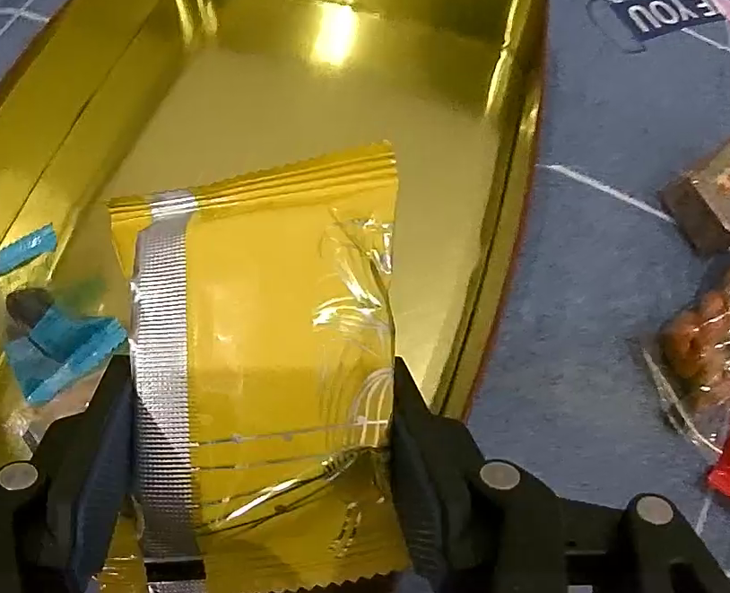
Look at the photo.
Question: For the log: distance between point [484, 400] and point [584, 300]? (in cm) Return JSON.
Answer: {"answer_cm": 5.2}

Question: Give me the depth of point [91, 537]. (in cm) Return JSON.
Answer: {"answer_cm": 7.2}

Question: For this image, determine the depth of point [203, 352]. (in cm) Return JSON.
Answer: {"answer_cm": 10.6}

Question: At what distance from the camera does point [584, 300] appear? (in cm) Return JSON.
Answer: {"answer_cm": 18.8}

